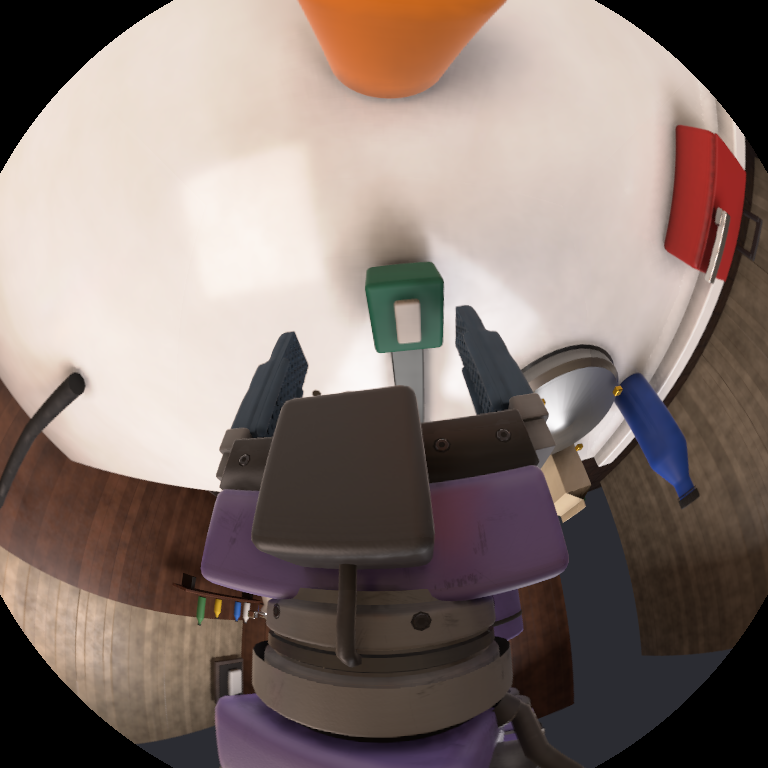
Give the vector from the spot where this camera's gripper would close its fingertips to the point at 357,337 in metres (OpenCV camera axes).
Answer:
(-0.020, -0.015, 0.085)

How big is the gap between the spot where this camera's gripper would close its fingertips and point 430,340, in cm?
4.5

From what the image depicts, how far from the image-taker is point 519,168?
5.18 inches

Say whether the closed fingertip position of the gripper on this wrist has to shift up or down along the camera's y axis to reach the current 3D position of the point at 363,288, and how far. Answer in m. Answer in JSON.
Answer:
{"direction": "up", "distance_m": 0.050}

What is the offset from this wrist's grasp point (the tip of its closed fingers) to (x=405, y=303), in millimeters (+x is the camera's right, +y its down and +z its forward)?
(18, -21, 0)

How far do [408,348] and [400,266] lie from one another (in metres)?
0.059

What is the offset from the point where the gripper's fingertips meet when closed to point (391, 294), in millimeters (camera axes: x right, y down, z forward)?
(9, -27, 1)

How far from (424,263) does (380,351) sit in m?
0.071

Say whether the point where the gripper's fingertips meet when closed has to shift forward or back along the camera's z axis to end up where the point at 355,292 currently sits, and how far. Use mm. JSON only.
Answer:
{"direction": "forward", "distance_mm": 53}

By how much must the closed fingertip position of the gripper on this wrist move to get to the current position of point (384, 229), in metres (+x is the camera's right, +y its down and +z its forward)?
(0.005, -0.086, 0.017)

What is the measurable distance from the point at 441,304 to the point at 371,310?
45mm

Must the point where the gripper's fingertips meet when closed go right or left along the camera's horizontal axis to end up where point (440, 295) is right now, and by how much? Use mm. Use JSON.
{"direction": "right", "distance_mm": 40}

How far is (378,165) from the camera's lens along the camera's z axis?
138 mm

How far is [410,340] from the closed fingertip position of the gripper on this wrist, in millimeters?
29

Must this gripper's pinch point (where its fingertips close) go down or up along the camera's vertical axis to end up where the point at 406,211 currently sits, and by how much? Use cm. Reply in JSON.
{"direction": "up", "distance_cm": 9.7}

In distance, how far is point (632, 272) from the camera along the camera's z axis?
0.177 meters

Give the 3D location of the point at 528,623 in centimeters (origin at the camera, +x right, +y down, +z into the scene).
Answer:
(132.0, 218.8, 143.3)

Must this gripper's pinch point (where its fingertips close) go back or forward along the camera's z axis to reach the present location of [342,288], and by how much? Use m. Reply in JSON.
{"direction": "forward", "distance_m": 0.050}

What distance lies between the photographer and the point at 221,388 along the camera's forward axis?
0.922 ft

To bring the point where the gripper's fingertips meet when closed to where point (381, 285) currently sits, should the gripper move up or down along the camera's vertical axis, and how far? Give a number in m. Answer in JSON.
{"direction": "up", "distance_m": 0.031}
